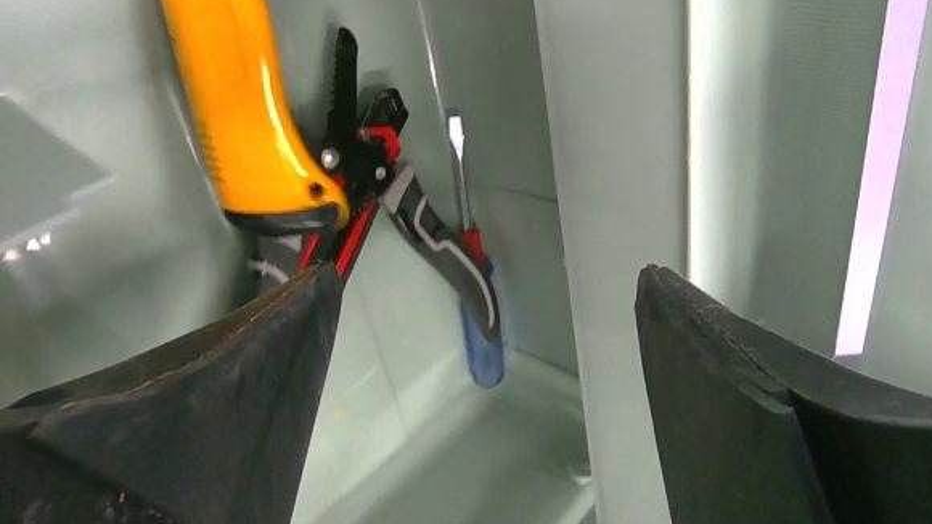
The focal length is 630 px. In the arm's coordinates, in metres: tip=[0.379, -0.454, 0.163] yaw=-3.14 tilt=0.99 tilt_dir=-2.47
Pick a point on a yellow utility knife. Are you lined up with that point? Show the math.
Yellow utility knife: pixel (273, 187)
Going straight down, the gripper lands at: (284, 203)
Gap right in the image ≈ -0.002 m
Gap up in the image ≈ 0.005 m
Image right, in the arm's axes = (cos(yaw), sin(yaw)) = (cos(-3.14), sin(-3.14)) = (-1.000, -0.002)
Image up, in the arm's axes = (-sin(yaw), cos(yaw)) = (0.002, -1.000)
Move = gap right × image right + gap up × image up = -0.002 × (-1.000, -0.002) + 0.005 × (0.002, -1.000) = (0.002, -0.005) m
New position = tip + move = (0.379, -0.454) + (0.002, -0.005) = (0.381, -0.459) m
Length of the move = √(0.002² + (-0.005)²) = 0.005 m
Lined up (within 0.02 m)? 0.005 < 0.02, so yes
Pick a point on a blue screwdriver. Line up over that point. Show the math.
Blue screwdriver: pixel (484, 354)
Going straight down, the gripper lands at: (284, 203)
Gap right in the image ≈ 0.126 m
Gap up in the image ≈ -0.130 m
Image right, in the arm's axes = (cos(yaw), sin(yaw)) = (cos(-3.14), sin(-3.14)) = (-1.000, -0.002)
Image up, in the arm's axes = (-sin(yaw), cos(yaw)) = (0.002, -1.000)
Move = gap right × image right + gap up × image up = 0.126 × (-1.000, -0.002) + (-0.130) × (0.002, -1.000) = (-0.126, 0.130) m
New position = tip + move = (0.379, -0.454) + (-0.126, 0.130) = (0.253, -0.324) m
Length of the move = √((-0.126)² + 0.130²) = 0.181 m
Lined up already (within 0.02 m)? 0.181 ≥ 0.02, so no
